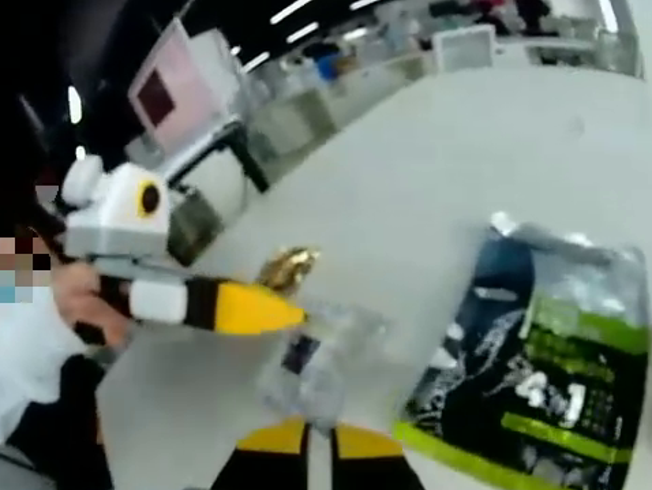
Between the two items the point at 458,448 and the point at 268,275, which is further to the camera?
the point at 268,275

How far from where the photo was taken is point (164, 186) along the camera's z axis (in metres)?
0.192

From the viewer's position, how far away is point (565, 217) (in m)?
0.156

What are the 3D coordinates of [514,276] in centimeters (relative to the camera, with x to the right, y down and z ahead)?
(10.8, 1.4, 14.0)

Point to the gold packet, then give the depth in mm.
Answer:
(288,268), 254 mm

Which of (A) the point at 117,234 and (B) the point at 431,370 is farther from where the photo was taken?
(A) the point at 117,234

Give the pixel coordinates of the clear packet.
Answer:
(307,358)

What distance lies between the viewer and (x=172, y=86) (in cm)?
46.4

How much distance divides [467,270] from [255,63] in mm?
4552

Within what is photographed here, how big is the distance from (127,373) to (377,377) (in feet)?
0.987

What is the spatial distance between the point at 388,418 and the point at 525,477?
7.3cm

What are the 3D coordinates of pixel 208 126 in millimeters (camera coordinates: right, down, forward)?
(-217, -230, 483)

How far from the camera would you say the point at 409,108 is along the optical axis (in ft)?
1.748

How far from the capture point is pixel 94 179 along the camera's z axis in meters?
0.148

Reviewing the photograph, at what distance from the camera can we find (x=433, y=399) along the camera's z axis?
0.113 metres

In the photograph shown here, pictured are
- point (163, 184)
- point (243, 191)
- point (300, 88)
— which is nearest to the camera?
point (163, 184)

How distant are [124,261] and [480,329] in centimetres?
21.4

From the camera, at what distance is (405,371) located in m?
0.134

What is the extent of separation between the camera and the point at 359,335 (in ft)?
0.493
